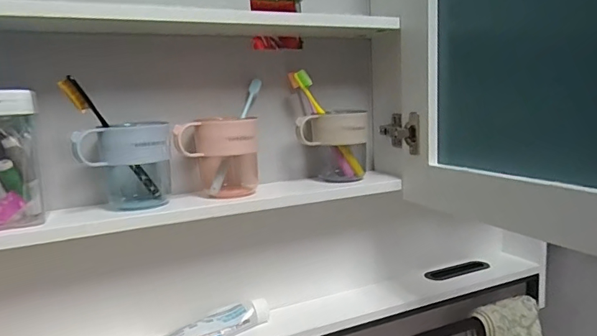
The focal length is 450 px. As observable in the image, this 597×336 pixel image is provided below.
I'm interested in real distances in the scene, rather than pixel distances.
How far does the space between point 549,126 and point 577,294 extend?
32.3cm

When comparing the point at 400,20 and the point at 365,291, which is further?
the point at 365,291

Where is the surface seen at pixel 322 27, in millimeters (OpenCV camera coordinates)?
(36, -209, 671)

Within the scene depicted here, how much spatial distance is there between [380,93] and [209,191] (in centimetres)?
32.2

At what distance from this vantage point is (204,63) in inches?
26.32

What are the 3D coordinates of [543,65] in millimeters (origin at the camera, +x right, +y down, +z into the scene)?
(319, -133, 583)

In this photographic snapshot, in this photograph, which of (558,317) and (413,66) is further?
(558,317)

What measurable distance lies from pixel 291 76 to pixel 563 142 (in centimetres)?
37.1

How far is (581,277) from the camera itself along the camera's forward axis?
71.4cm

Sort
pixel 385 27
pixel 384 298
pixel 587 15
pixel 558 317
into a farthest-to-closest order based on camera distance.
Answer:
1. pixel 558 317
2. pixel 384 298
3. pixel 385 27
4. pixel 587 15

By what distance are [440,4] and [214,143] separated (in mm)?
345

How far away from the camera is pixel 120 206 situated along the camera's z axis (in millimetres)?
558

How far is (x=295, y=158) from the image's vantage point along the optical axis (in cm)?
69.3

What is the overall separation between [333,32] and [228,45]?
158 mm

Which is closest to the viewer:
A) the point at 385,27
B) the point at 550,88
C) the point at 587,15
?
the point at 587,15

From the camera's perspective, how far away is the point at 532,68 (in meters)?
0.611

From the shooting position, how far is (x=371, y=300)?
2.378ft

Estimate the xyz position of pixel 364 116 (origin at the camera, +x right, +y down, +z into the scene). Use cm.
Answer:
(9.5, -7.4, 65.0)

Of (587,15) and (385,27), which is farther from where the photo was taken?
(385,27)

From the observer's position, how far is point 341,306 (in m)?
0.724

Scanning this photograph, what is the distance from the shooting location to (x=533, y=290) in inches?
32.19

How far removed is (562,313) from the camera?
781 mm

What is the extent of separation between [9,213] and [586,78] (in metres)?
0.647
